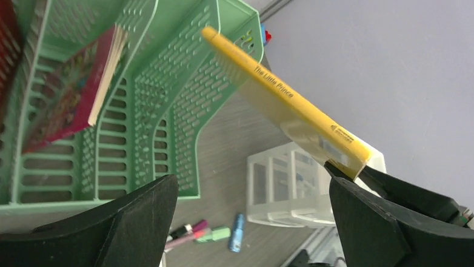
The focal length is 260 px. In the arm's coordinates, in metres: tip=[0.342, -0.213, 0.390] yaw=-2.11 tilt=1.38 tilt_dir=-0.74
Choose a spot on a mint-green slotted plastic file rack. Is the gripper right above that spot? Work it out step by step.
Mint-green slotted plastic file rack: pixel (170, 90)
Where the gripper would land: (72, 230)
Gap right in the image ≈ 0.044 m
Gap up in the image ≈ 0.194 m
Image right, in the arm's axes = (cos(yaw), sin(yaw)) = (cos(-2.11), sin(-2.11)) = (-0.513, -0.858)
Image up, in the arm's axes = (-sin(yaw), cos(yaw)) = (0.858, -0.513)
Move = gap right * image right + gap up * image up = 0.044 * (-0.513, -0.858) + 0.194 * (0.858, -0.513) = (0.144, -0.137) m
Goal = tip + move = (0.342, -0.213) + (0.144, -0.137) = (0.486, -0.350) m
Length of the move = sqrt(0.144^2 + (-0.137)^2) = 0.199 m
Lined up (within 0.02 m)? 0.199 >= 0.02, so no
